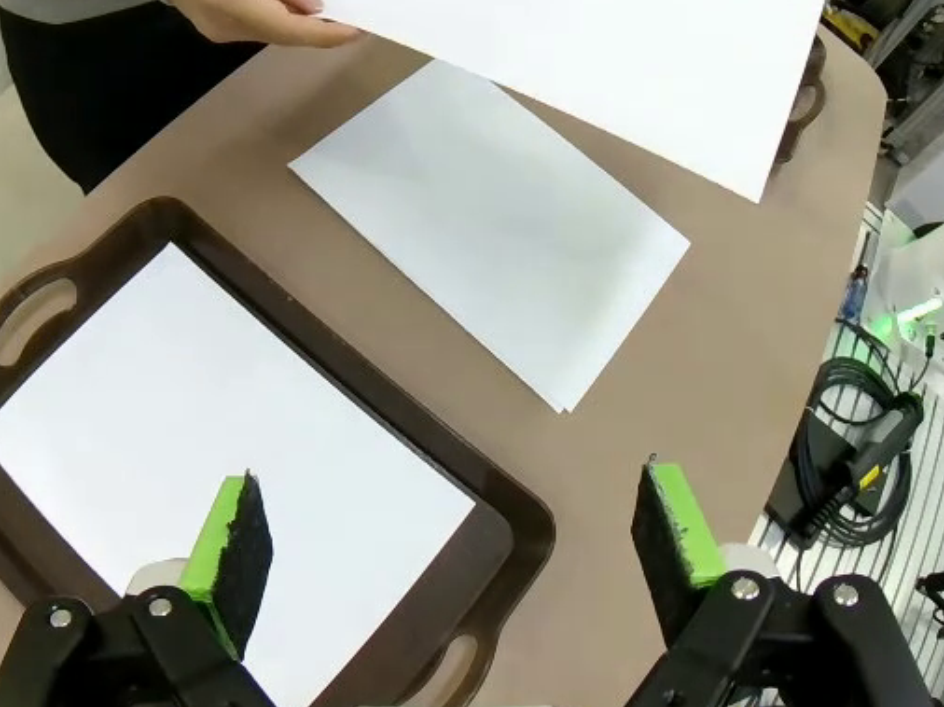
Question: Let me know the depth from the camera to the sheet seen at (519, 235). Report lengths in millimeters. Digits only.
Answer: 558

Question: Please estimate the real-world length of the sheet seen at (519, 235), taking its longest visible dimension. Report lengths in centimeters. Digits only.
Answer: 29.6

